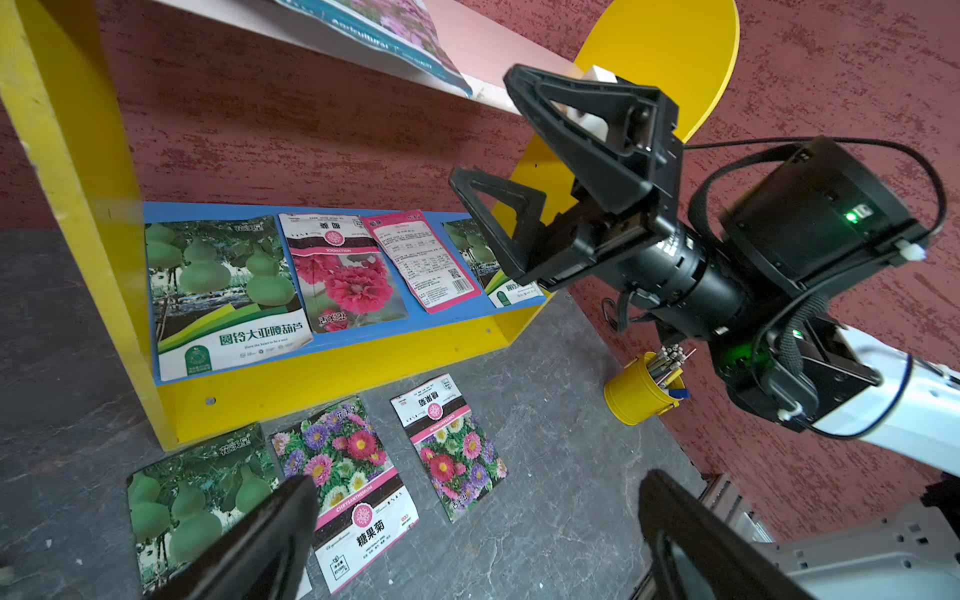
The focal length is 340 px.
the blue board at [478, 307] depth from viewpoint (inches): 19.0
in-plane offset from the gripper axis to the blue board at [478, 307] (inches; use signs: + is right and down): (0.1, 5.5)
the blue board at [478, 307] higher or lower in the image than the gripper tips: higher
